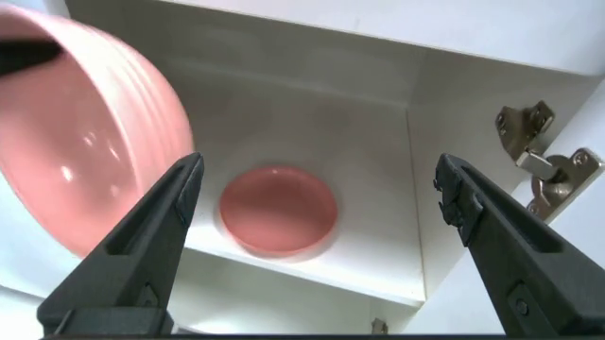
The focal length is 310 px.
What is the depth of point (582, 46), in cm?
17.3
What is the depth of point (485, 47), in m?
0.183
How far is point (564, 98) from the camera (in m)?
0.212
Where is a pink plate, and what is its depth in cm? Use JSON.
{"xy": [279, 210], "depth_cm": 44.1}
